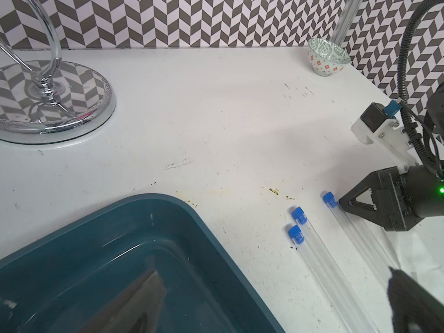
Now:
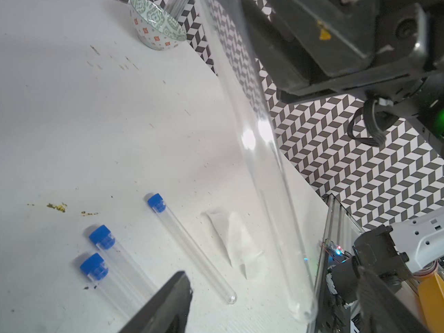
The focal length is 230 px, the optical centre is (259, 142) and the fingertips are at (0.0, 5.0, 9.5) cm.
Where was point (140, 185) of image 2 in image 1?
[319, 183]
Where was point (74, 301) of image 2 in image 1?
[285, 253]
